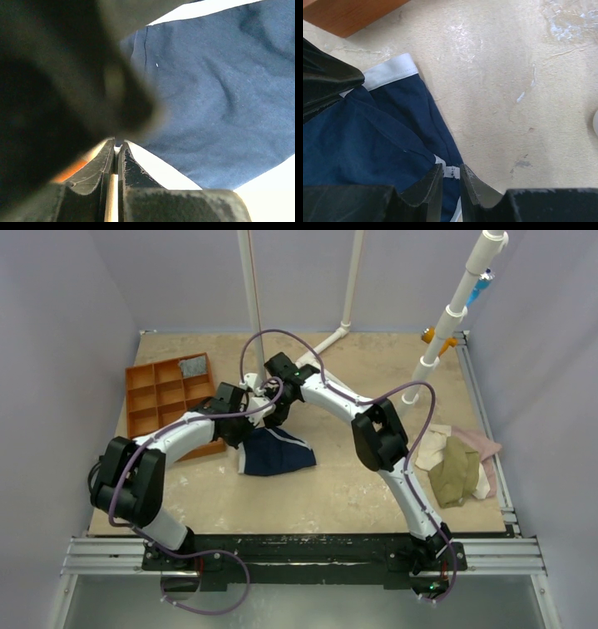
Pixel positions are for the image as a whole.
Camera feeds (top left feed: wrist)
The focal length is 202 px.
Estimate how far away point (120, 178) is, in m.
0.079
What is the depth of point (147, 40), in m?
0.155
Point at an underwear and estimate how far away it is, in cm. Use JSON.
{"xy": [231, 100], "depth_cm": 16.1}
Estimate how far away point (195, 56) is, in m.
0.153
